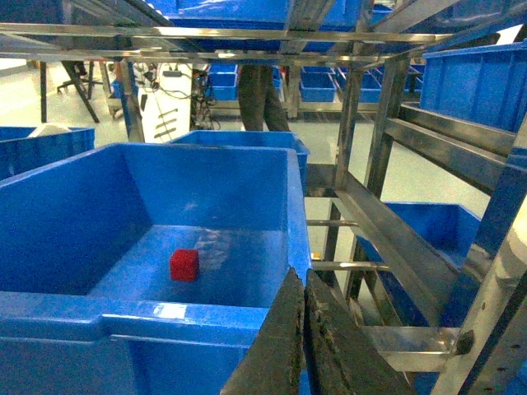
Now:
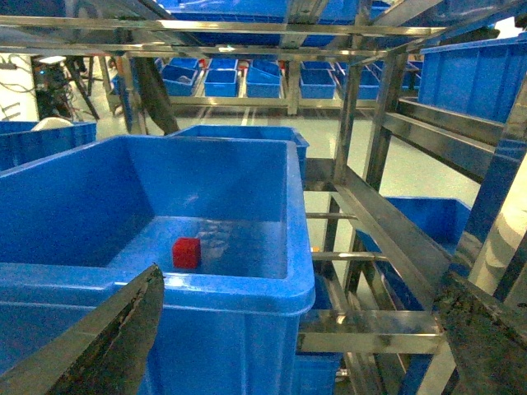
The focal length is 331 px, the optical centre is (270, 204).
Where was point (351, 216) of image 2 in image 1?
[352, 224]
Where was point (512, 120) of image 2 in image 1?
[524, 132]
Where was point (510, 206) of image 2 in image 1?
[522, 221]
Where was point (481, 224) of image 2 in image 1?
[491, 237]
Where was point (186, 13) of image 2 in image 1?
[184, 19]
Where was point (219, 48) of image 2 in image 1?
[218, 54]
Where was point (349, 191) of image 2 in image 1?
[350, 197]
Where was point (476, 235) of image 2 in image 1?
[486, 249]
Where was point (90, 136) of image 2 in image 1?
[88, 141]
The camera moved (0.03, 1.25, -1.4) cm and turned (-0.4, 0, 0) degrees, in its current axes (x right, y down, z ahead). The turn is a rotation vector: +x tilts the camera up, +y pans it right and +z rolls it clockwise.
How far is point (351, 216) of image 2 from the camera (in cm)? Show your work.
Match in image 1: (352, 224)
Lens distortion: small
With the camera's turn undone = (352, 224) rotated by (0.4, 0, 0) degrees = (352, 222)
Shift in y = 222 − 216 = 6 px, too small to triangulate
Depth ≈ 88.6 cm
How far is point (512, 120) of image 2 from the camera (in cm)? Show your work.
Match in image 1: (524, 132)
Lens distortion: small
With the camera's turn undone = (524, 132) rotated by (0.4, 0, 0) degrees = (524, 130)
Shift in x = 524 − 512 = 12 px
Pixels from centre = 524 − 270 = 254 px
Depth = (focal length × move right − pixels from centre × move ahead) ÷ shift = (331 × 0.03 − 254 × (-1.4)) ÷ 12 = (9.93 − (-355.6)) ÷ 12 = 365.53 ÷ 12 = 30.5 cm
